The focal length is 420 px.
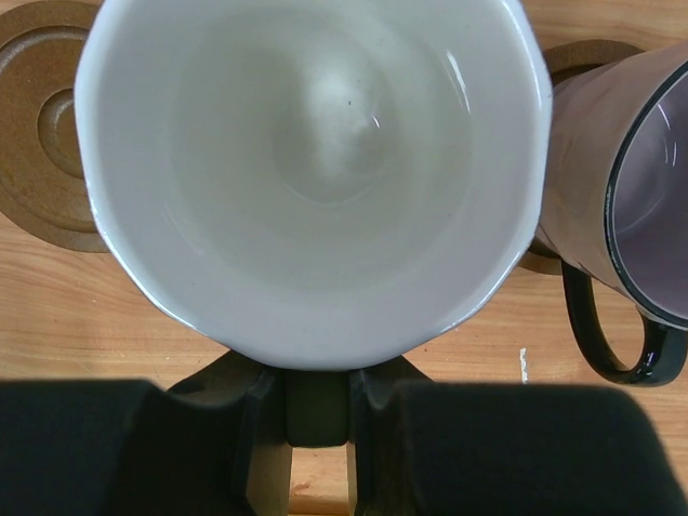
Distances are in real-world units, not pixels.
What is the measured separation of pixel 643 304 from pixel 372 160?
95 millimetres

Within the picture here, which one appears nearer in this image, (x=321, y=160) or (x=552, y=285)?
(x=321, y=160)

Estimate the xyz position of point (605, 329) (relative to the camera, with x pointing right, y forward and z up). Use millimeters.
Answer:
(147, 236, -40)

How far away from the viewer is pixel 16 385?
33mm

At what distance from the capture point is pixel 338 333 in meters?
0.086

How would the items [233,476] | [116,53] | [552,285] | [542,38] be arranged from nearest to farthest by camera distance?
[233,476], [116,53], [542,38], [552,285]

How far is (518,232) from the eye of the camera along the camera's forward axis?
8.3 centimetres

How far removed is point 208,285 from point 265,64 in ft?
0.175

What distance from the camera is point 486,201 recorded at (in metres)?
0.087

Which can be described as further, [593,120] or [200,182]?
[593,120]

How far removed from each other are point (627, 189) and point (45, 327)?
0.309m

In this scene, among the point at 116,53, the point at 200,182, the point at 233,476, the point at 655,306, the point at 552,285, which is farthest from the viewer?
the point at 552,285

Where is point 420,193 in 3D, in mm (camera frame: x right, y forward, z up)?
(18, 99, 15)

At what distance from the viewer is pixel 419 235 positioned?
9.4 cm

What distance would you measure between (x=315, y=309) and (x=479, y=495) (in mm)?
62

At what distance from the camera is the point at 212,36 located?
87 millimetres

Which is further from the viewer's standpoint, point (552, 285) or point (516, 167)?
point (552, 285)

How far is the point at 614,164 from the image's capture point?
0.381 feet

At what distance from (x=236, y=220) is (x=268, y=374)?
3.7cm

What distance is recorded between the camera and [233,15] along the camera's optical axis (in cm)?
8.6

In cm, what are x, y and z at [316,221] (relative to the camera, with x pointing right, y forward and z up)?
(-0.7, 10.6, 0.9)

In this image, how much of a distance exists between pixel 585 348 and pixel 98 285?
0.237 m

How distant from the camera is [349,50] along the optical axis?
0.319ft
